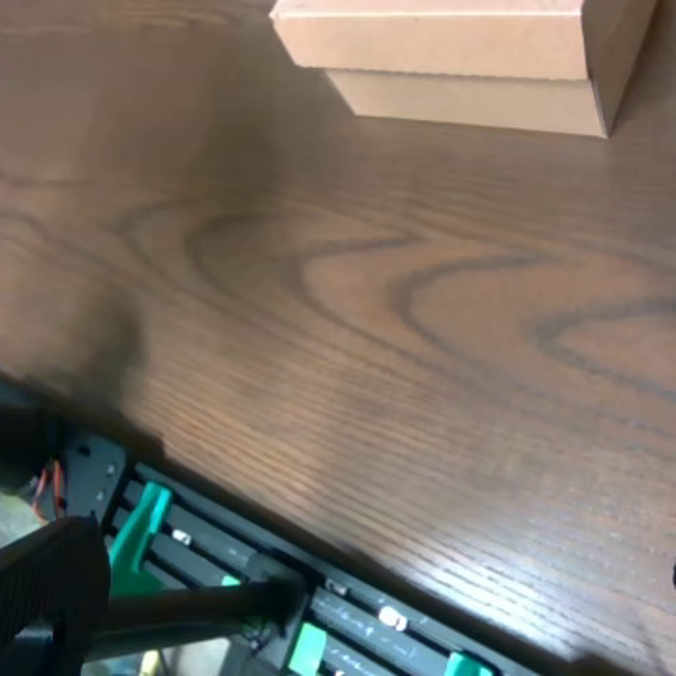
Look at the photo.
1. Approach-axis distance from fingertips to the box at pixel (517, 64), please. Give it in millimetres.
283 millimeters.
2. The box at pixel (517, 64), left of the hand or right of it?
Right.
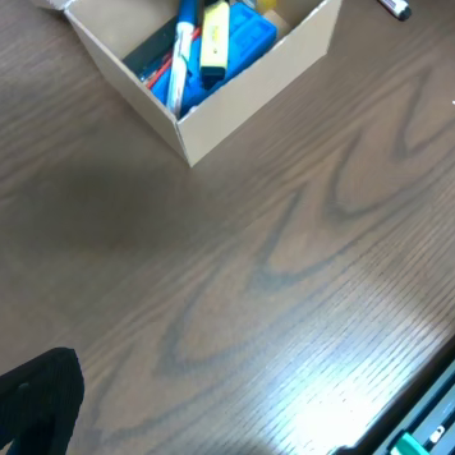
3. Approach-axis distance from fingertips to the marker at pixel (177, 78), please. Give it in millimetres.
337 millimeters.
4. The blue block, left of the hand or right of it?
Left.
